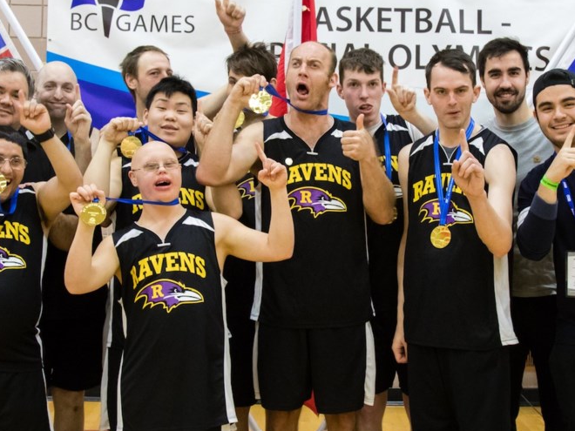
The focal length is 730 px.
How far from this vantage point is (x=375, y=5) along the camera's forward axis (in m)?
5.83

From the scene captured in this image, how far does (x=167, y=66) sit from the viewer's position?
4.18 metres

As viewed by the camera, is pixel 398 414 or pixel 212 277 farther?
pixel 398 414

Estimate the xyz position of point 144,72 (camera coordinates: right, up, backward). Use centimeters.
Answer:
(-82, 82, -416)

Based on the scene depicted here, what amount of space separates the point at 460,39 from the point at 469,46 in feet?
0.29

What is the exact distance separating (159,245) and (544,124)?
1816 mm

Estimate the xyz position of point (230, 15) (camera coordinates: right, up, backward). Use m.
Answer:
(-0.33, 1.14, -4.12)

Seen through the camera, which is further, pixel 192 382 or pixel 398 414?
pixel 398 414

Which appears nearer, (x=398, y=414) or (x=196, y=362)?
(x=196, y=362)

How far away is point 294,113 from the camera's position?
3.68 meters

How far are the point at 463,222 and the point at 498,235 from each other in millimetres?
201

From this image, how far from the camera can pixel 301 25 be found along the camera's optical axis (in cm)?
433

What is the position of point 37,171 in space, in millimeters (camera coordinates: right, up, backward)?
(-1261, 220, -3676)

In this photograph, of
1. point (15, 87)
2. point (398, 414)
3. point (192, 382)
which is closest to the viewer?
point (192, 382)

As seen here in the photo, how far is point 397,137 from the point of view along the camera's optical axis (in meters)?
4.02

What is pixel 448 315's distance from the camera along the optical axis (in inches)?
128

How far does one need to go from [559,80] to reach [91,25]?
3818mm

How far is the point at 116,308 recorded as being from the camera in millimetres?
3470

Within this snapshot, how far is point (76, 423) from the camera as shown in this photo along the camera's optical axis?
4.01 meters

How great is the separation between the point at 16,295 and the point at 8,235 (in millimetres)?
274

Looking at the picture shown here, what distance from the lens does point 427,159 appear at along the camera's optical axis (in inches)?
136

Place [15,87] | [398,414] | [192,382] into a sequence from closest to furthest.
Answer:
[192,382] → [15,87] → [398,414]

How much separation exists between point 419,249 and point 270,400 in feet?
3.30
